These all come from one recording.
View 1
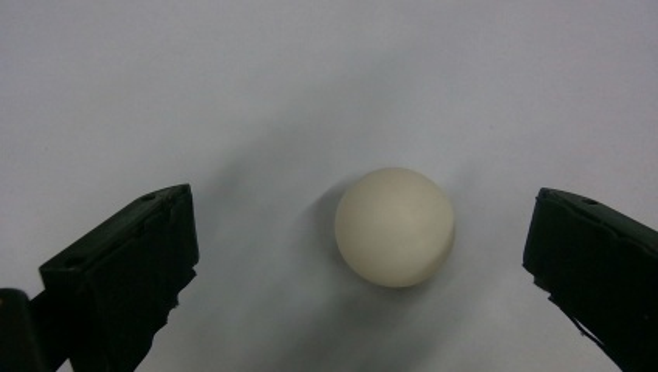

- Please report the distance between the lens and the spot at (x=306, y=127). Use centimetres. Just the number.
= 14.9
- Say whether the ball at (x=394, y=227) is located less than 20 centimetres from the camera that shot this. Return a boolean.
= true
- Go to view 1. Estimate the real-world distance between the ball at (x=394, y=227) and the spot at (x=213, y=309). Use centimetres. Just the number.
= 7.7
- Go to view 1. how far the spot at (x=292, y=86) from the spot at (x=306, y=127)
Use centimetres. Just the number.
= 2.3
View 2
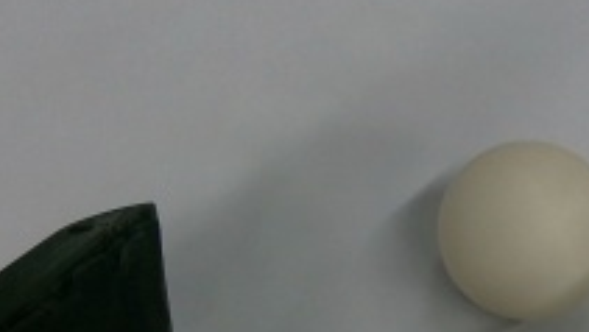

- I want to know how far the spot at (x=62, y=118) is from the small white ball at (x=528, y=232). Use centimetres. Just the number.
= 13.8
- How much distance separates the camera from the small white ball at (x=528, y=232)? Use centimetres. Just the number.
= 11.5
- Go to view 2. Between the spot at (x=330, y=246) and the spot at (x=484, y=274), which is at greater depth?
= spot at (x=330, y=246)
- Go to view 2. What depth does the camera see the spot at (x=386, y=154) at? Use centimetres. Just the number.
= 16.6
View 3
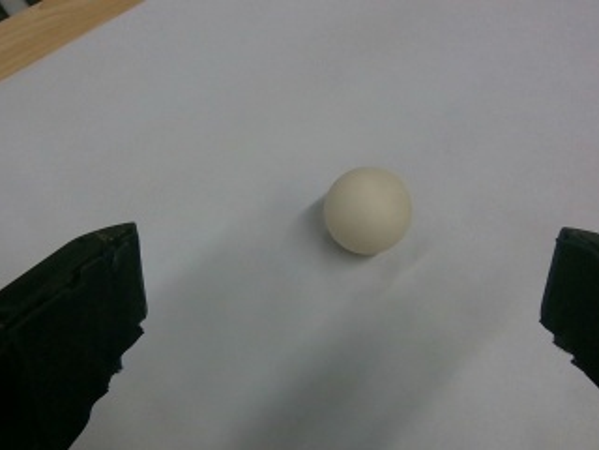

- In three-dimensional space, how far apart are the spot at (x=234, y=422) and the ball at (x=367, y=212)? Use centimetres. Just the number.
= 10.4
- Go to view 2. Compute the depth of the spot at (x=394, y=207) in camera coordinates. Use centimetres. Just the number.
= 15.9
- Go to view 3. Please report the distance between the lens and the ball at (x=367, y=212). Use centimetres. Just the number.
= 17.4
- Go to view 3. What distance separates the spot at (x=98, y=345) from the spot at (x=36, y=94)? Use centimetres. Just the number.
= 25.8
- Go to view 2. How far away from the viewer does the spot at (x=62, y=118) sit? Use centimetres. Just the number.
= 19.1
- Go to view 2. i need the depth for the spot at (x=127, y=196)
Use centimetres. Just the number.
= 17.6
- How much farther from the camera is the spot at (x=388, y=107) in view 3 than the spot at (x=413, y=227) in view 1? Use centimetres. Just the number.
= 14.3
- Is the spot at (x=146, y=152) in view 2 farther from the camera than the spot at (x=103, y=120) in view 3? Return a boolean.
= false
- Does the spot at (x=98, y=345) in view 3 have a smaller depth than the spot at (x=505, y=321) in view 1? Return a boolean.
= true
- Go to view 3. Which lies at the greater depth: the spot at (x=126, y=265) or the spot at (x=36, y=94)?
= spot at (x=36, y=94)
